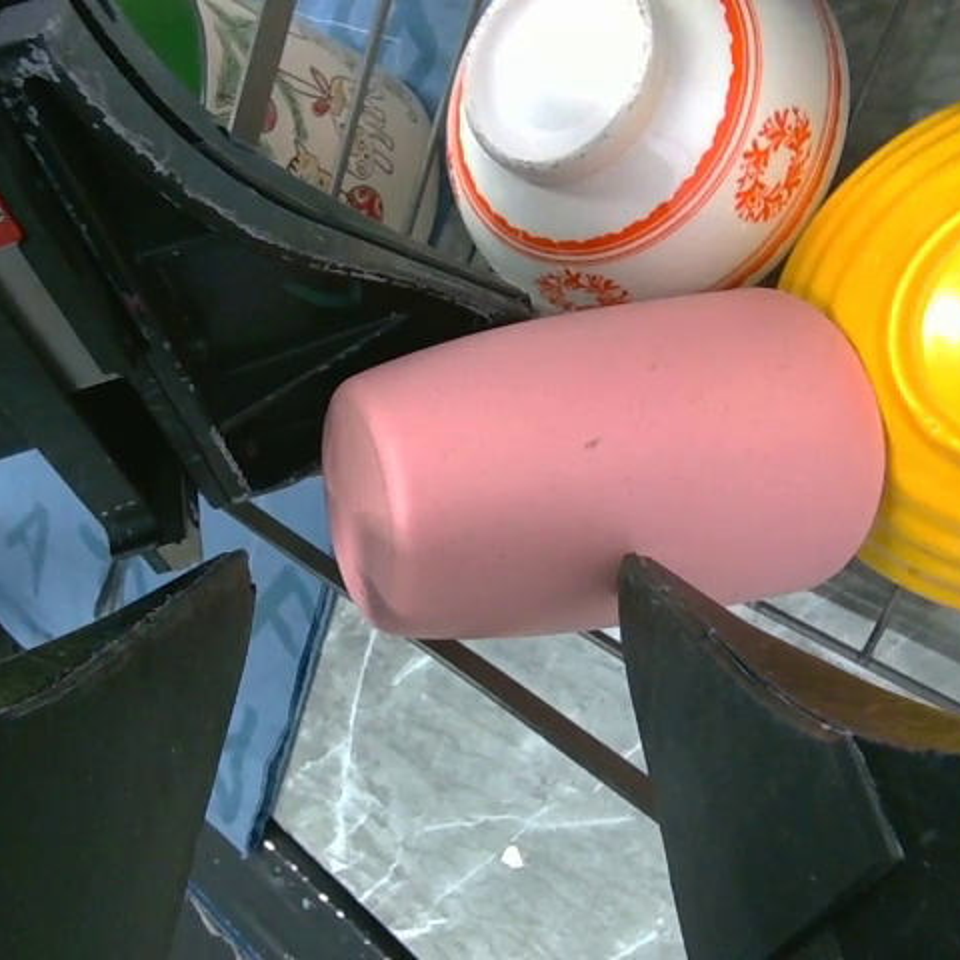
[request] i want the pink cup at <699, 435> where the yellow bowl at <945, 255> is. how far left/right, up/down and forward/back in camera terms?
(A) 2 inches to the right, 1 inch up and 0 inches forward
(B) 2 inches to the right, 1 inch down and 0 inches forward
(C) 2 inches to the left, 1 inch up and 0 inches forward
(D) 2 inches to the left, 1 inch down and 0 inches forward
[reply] (A) 2 inches to the right, 1 inch up and 0 inches forward
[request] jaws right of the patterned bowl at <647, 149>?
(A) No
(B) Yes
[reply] (A) No
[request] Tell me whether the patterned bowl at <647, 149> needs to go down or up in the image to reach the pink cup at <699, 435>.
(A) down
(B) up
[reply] (A) down
